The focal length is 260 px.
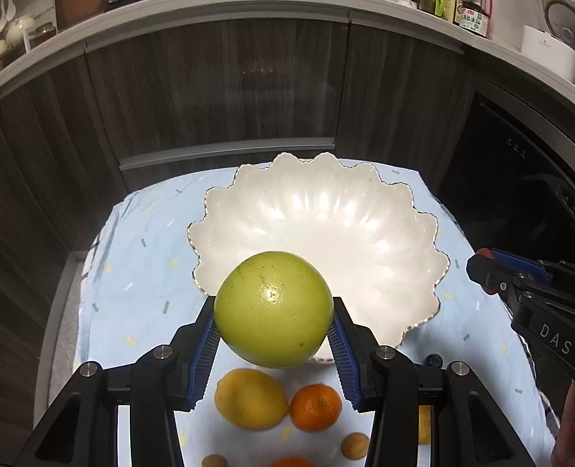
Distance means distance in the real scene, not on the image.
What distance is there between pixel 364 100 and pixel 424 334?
553 millimetres

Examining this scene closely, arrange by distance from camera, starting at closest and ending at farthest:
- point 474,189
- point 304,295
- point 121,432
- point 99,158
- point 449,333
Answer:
point 304,295, point 121,432, point 449,333, point 99,158, point 474,189

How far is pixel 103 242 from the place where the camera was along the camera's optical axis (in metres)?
0.309

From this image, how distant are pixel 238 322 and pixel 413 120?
751mm

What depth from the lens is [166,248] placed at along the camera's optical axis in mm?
320

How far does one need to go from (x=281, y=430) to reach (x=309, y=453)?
36 millimetres

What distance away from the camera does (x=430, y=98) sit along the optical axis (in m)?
0.582

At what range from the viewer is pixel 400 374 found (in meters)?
0.060

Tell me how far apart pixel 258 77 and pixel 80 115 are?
1.471 ft

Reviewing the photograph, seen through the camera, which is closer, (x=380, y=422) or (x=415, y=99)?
(x=380, y=422)

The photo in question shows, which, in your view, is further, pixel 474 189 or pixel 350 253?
pixel 474 189

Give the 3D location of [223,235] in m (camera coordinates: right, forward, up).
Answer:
(-0.076, 0.302, -0.002)

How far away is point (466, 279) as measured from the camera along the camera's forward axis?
0.302m

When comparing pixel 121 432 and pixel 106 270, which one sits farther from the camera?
pixel 106 270

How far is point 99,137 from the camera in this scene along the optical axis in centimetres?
50.5

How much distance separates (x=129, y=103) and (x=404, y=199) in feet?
1.958

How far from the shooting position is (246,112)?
1.844 ft

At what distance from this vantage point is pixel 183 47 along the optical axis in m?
0.414

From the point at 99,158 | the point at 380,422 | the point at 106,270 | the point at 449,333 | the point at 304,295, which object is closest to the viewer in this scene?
the point at 380,422

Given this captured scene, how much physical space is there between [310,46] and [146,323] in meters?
0.589

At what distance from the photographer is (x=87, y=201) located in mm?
632

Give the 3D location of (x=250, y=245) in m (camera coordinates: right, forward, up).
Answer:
(-0.047, 0.326, -0.014)

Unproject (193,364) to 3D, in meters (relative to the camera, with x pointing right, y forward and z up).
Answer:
(-0.027, 0.066, -0.038)
